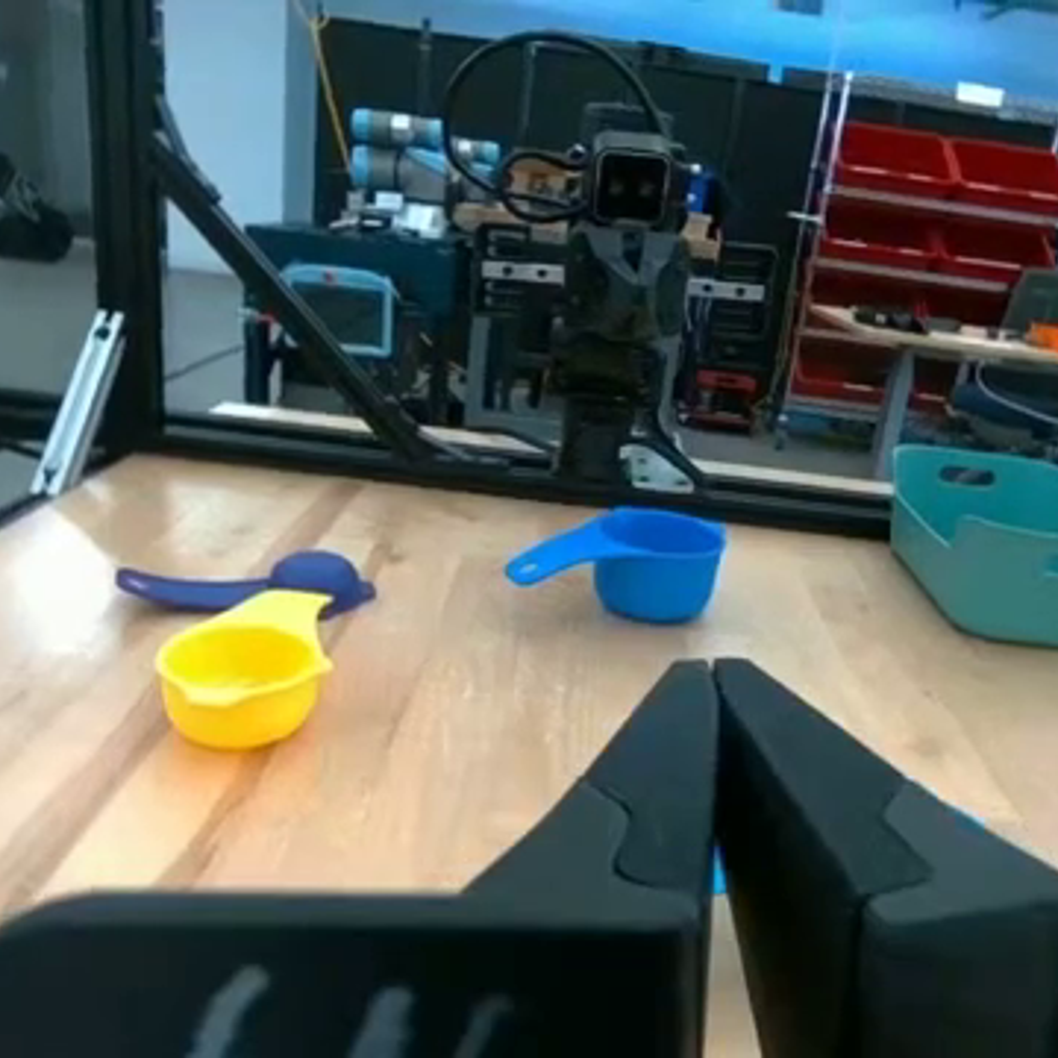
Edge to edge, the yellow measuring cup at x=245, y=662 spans 68 mm.
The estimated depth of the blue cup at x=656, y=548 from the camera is 591 mm.
